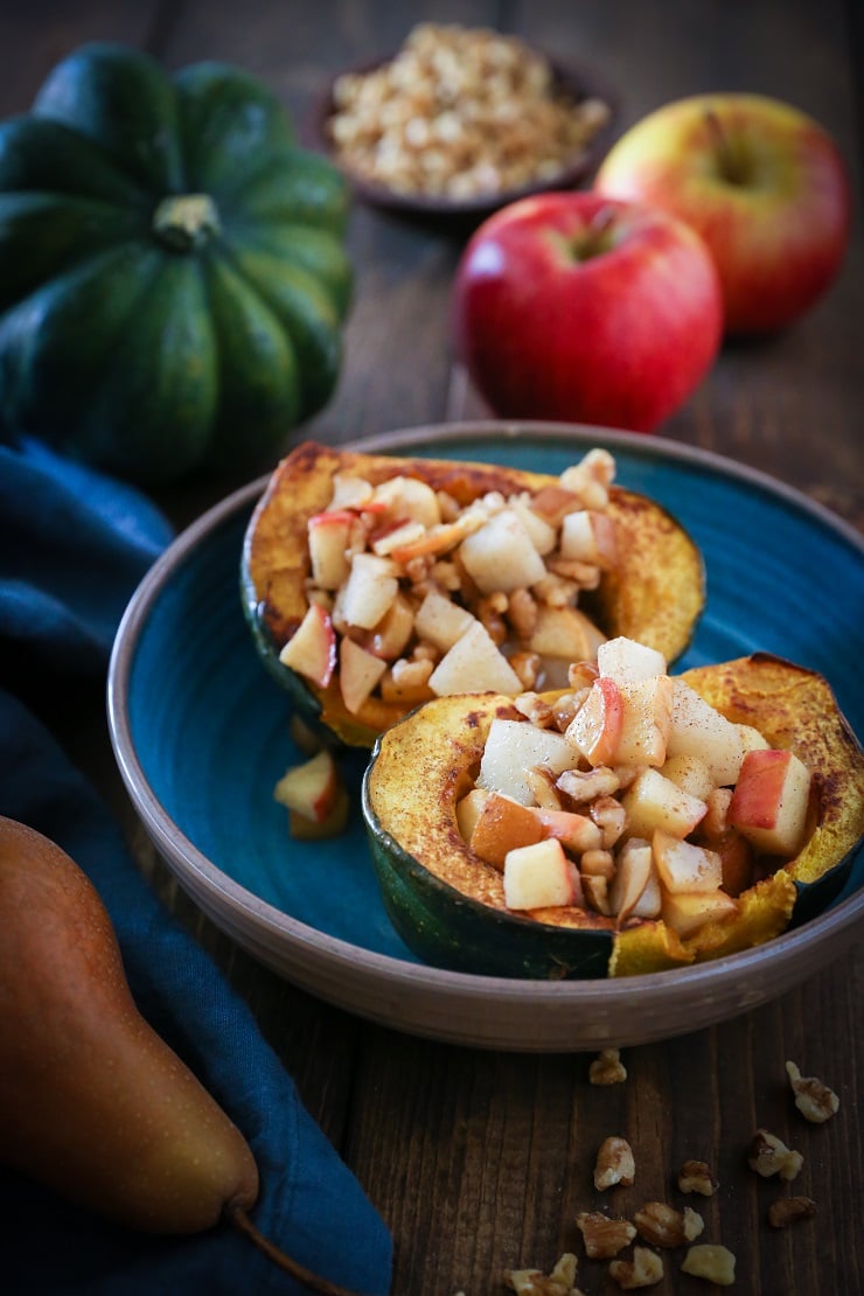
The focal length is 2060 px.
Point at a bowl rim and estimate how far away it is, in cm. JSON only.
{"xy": [480, 202], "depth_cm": 71.7}
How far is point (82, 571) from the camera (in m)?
0.564
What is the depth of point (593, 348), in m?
0.618
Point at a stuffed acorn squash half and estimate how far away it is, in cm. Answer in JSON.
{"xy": [452, 578], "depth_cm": 48.4}
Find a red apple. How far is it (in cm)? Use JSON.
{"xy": [586, 309], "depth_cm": 61.5}
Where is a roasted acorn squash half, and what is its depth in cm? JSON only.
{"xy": [307, 489], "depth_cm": 50.9}
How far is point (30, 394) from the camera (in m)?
0.598
